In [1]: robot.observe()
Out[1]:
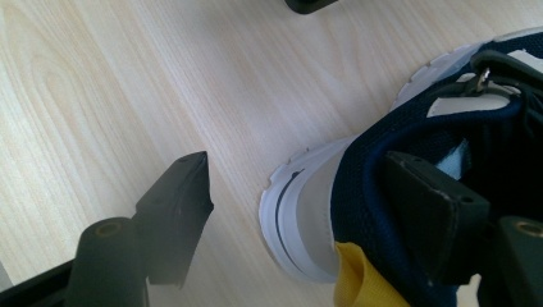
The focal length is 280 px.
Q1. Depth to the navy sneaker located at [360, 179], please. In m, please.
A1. Approximately 0.086 m.

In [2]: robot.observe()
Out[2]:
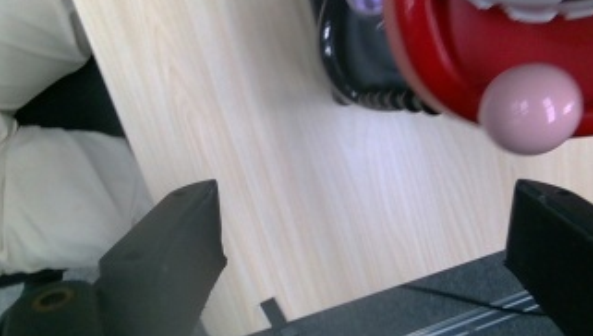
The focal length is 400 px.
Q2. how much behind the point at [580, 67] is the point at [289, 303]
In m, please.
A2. About 0.364 m further away.

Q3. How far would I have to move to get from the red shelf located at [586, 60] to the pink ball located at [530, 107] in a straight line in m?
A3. Around 0.044 m, point to point.

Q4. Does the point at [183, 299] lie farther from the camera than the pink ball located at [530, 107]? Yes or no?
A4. No.

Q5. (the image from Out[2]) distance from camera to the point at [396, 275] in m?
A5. I'd estimate 0.506 m.

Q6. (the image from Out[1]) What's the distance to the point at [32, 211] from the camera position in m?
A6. It's roughly 0.167 m from the lens.

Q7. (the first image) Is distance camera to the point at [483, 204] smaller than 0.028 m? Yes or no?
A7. No.

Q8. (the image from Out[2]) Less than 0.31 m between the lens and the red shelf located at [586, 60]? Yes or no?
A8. Yes.

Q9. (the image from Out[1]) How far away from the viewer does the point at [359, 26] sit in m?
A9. Looks like 0.196 m.

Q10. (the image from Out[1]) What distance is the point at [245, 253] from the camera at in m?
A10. 0.176 m, roughly.

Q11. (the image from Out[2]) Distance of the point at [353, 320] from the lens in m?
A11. 1.235 m.

